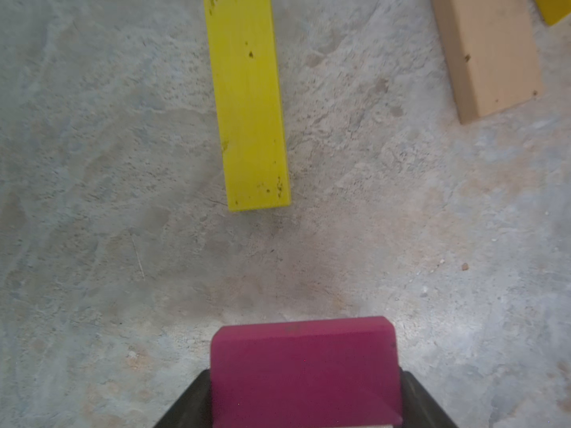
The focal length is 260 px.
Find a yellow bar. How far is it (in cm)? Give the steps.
Pixel: (236, 4)
Endpoints: (215, 99), (279, 91)
Span in pixels = sqrt((279 - 215)**2 + (99 - 91)**2) = 64 px
Physical span ~ 2.7 cm
Depth = focal length * physical span / span in pixels = 260 * 2.7 / 64 = 11.0 cm
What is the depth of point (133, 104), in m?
0.125
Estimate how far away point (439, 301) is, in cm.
13.4
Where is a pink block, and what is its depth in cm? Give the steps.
Pixel: (310, 374)
Endpoints: (210, 380), (399, 370)
Span in pixels = sqrt((399 - 210)**2 + (380 - 370)**2) = 189 px
Physical span ~ 5.8 cm
Depth = focal length * physical span / span in pixels = 260 * 5.8 / 189 = 8.0 cm
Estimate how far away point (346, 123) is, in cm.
12.4
